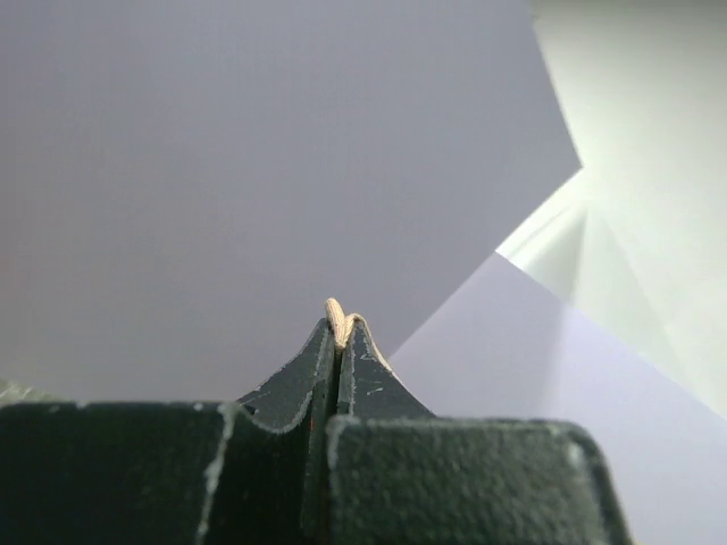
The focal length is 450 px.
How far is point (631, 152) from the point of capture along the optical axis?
1246mm

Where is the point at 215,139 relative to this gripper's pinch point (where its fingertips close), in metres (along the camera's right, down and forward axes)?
(-0.246, -0.252, 0.612)

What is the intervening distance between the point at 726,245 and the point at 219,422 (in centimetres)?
127.8

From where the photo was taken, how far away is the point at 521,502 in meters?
0.030

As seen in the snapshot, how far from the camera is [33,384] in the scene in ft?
2.753

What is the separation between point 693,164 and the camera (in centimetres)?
113.7

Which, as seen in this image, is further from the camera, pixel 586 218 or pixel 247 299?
pixel 586 218

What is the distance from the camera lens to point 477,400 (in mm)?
1051

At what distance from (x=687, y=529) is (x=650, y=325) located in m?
0.411

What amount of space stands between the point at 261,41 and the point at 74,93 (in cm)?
29.1

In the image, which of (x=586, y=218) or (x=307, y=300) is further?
(x=586, y=218)

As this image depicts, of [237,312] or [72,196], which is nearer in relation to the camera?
[72,196]

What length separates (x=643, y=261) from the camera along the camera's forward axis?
1072 mm

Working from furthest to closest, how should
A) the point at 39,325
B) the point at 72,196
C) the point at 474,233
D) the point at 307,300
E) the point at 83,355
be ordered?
1. the point at 474,233
2. the point at 307,300
3. the point at 83,355
4. the point at 39,325
5. the point at 72,196

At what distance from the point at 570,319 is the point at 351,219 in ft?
1.864

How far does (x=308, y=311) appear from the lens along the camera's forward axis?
1.049m

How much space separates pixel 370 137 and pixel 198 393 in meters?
0.693

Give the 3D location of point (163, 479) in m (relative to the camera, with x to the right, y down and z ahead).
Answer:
(-0.014, 0.014, 0.031)

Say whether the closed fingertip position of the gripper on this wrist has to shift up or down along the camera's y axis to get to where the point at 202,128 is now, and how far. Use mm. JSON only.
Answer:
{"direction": "up", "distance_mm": 264}

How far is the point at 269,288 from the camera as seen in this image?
96.9 cm

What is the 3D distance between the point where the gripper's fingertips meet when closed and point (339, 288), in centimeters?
90.6

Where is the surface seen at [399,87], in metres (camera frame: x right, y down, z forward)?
(0.073, -0.364, 0.859)

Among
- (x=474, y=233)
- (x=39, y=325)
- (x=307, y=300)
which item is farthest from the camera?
(x=474, y=233)

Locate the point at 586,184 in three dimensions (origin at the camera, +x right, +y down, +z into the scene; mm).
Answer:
(644, -260, 1265)

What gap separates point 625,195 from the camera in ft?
3.889

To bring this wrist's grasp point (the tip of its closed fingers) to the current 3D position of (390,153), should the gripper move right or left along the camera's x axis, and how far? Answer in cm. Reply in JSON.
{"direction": "right", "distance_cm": 6.5}

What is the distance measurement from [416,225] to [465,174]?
0.542ft
